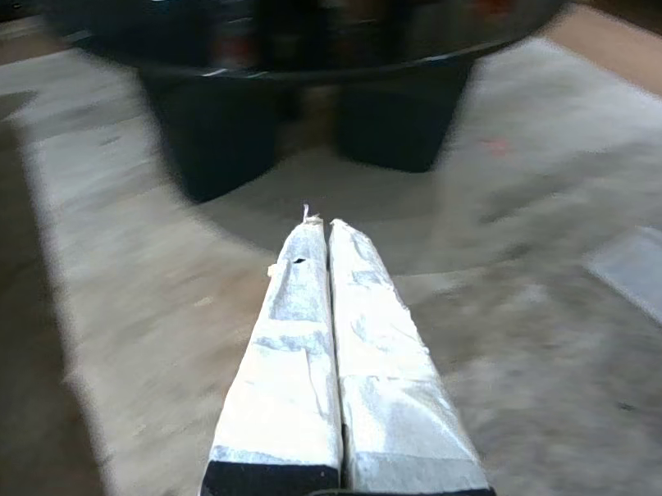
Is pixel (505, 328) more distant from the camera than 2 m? nope
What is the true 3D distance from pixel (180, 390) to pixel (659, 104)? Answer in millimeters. 1351 mm
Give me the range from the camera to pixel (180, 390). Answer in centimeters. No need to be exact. 81 cm
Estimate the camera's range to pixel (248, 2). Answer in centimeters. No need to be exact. 82 cm
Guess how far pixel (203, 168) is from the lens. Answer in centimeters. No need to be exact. 106 cm
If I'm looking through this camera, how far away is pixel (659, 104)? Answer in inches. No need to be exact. 56 in
